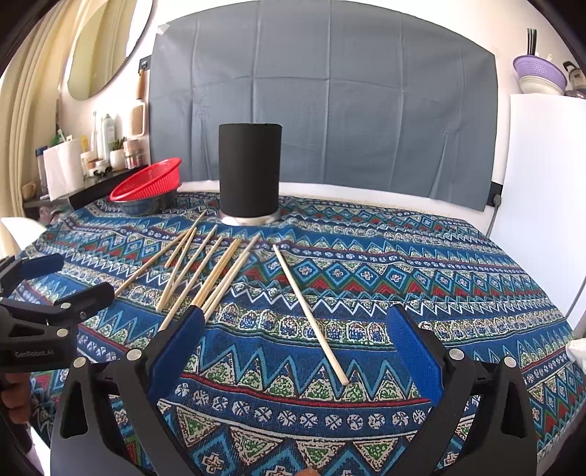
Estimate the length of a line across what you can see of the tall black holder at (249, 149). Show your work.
Actual size ≈ 9.9 cm
Opposite edges: (219, 174), (279, 175)
Size in pixels = √((279 − 219)² + (175 − 174)²) = 60 px
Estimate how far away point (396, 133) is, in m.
0.530
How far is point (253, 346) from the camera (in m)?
0.158
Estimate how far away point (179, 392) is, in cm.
11.3
